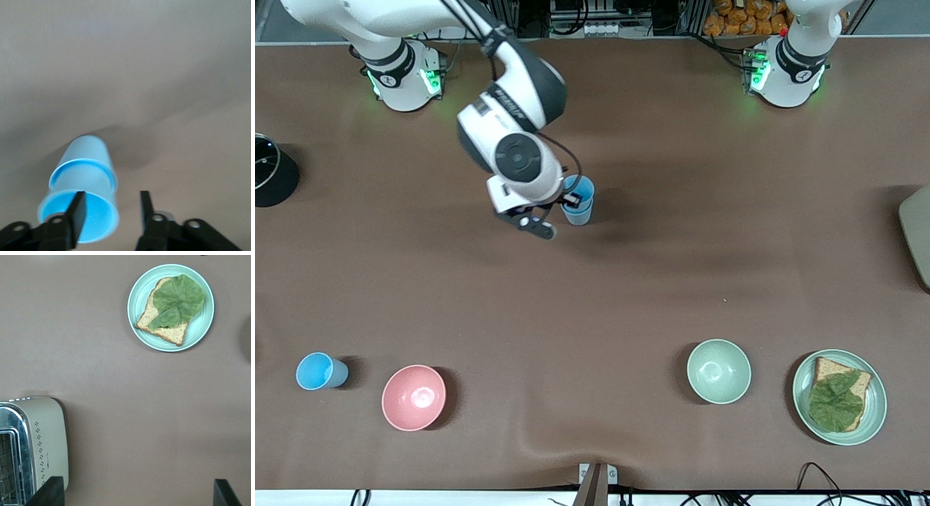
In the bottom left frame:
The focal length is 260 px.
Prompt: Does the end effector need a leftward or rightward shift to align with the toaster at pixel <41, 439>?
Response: Left.

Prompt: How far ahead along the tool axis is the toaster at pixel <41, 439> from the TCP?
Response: 338 millimetres.

